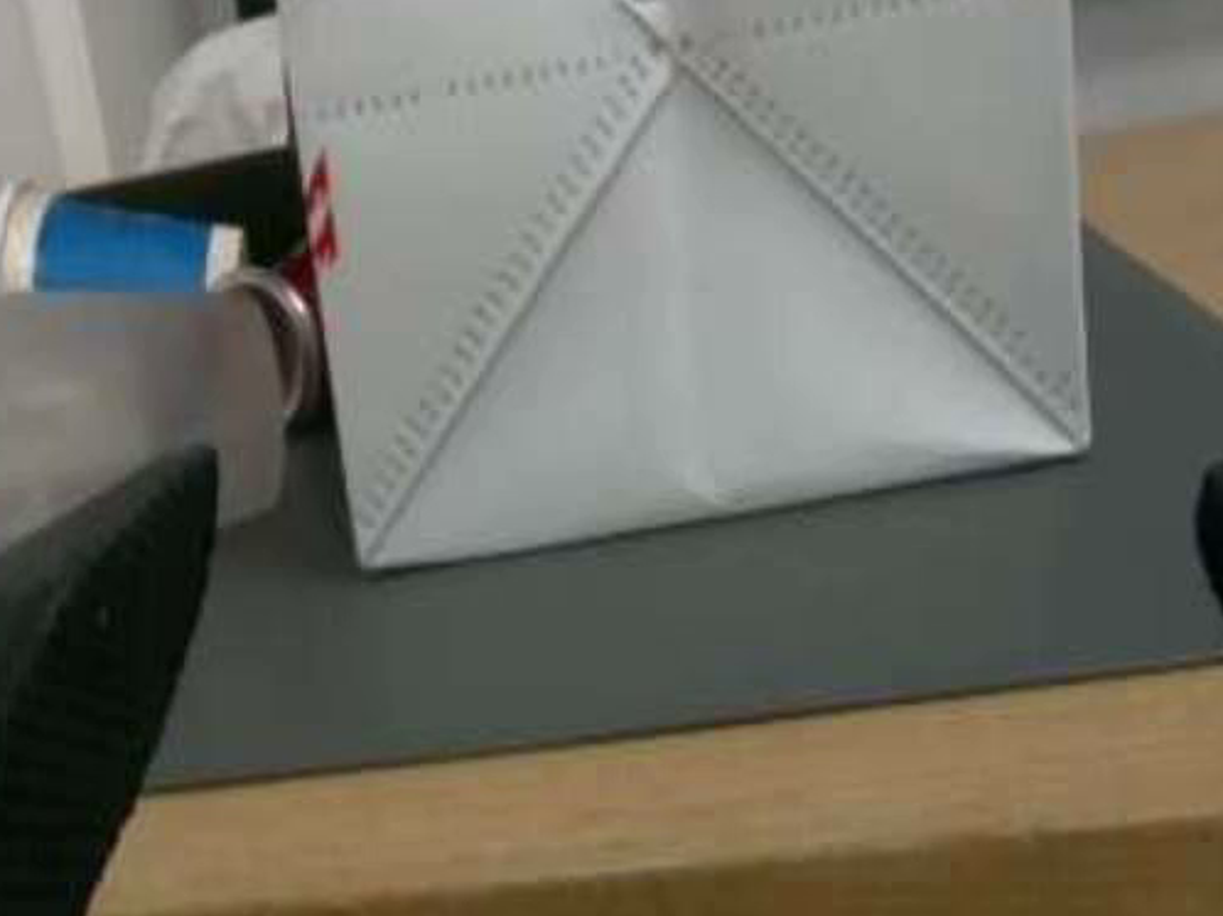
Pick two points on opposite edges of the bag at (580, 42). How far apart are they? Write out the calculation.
True size ≈ 18.9 cm
Endpoints: (289, 56), (1069, 20)
Size in the image = √((1069 − 289)² + (56 − 20)²) = 781 px
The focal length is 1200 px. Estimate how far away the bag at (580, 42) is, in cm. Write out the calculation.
Distance = focal length × true size / size in the image = 1200 × 18.9 / 781 = 29.0 cm
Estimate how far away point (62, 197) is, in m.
0.591
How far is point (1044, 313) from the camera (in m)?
0.292
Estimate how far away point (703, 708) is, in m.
0.221
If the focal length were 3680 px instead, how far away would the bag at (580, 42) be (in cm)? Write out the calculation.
Distance = focal length × true size / size in the image = 3680 × 18.9 / 781 = 89.1 cm
